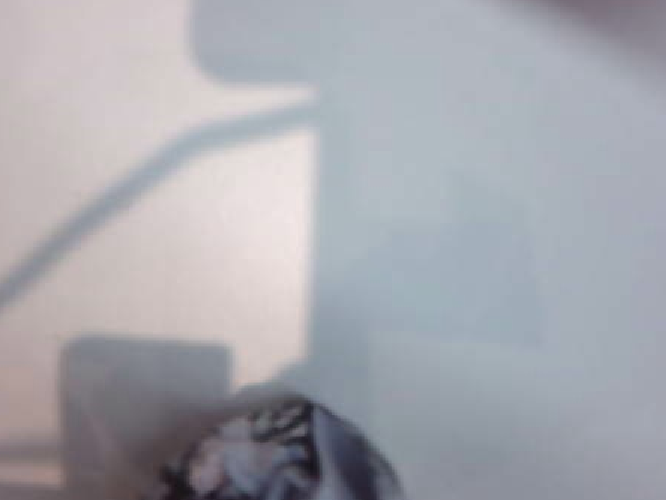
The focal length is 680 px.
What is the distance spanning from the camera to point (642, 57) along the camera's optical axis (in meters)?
0.093

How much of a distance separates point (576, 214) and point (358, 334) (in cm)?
3.7

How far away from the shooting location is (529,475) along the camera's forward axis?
0.106m

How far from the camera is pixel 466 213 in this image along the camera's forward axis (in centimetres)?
10.0

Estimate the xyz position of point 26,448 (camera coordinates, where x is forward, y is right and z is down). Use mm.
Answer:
(119, -54, 35)

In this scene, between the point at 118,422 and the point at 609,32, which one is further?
the point at 118,422

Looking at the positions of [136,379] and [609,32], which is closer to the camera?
[609,32]

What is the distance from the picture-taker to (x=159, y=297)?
0.361 ft

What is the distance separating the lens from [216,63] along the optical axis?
102 millimetres

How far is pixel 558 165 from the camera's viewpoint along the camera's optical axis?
0.097 m

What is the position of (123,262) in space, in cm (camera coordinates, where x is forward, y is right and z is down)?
(11.0, -3.4, 0.2)

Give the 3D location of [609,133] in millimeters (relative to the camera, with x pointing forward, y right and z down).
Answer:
(96, 38, -16)

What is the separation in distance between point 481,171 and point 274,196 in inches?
1.22

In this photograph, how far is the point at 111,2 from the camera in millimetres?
102

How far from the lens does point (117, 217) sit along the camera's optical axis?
0.109 meters

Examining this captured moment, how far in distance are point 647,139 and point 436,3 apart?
0.035 metres

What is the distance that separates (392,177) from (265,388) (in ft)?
0.131

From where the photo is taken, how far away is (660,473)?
103mm

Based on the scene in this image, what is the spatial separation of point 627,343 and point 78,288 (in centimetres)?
8.6

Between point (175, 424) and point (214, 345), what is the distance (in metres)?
0.016
